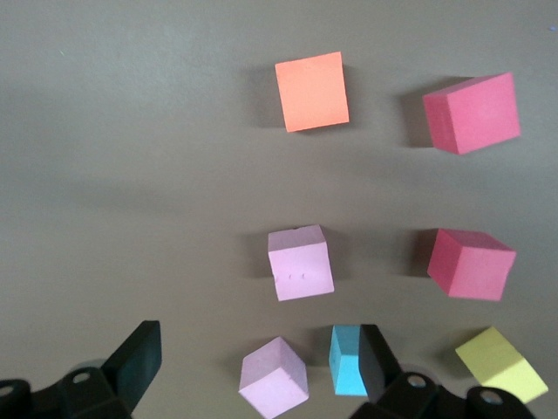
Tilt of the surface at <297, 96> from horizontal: 2°
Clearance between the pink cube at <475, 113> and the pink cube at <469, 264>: 3.9 in
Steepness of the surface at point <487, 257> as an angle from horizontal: 2°
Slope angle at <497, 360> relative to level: 89°
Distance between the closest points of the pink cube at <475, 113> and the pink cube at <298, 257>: 6.0 in
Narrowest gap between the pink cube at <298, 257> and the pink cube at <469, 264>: 4.9 in
